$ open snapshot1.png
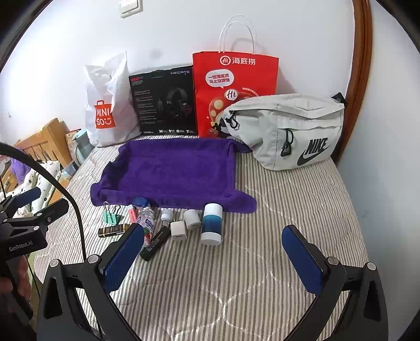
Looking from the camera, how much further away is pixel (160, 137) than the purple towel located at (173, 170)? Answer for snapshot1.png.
~4.9 inches

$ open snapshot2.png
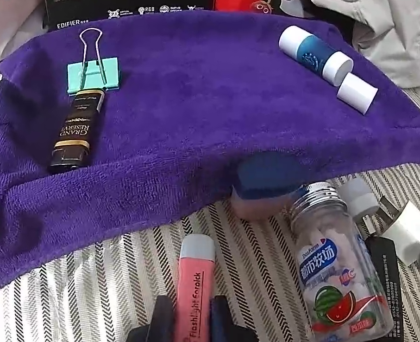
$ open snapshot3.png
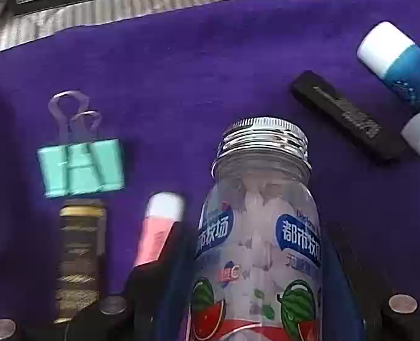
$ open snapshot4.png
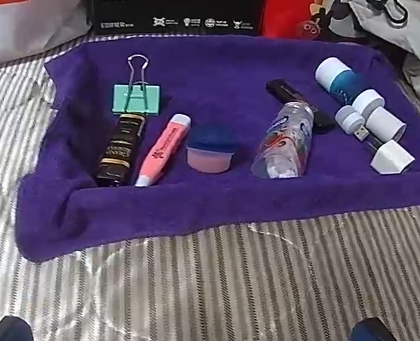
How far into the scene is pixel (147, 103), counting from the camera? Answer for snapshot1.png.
~17.8 inches

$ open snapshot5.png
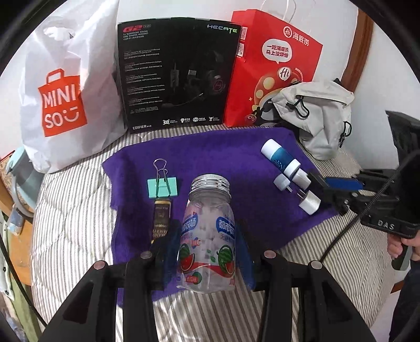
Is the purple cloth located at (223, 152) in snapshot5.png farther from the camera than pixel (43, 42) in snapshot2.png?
Yes

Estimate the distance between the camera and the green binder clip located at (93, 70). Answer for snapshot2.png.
~8.1 inches

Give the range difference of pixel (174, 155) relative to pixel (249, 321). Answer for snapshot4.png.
~3.4 inches

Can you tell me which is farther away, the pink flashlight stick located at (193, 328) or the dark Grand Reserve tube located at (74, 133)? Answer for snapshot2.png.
The dark Grand Reserve tube

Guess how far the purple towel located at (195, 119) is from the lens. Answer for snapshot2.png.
~7.7 inches

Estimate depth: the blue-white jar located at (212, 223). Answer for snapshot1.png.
~11.1 inches

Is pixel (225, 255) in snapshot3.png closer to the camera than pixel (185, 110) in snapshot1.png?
Yes

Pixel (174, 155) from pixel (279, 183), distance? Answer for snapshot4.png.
~3.8 inches

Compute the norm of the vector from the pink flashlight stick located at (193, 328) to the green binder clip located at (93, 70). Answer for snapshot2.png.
~7.8 inches

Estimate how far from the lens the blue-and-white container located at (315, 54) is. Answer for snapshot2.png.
~10.1 inches

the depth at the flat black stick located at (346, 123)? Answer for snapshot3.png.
~8.3 inches

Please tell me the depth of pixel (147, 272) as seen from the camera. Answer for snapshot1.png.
~9.5 inches

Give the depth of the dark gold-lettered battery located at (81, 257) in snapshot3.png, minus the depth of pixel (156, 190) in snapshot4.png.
-3.0 inches

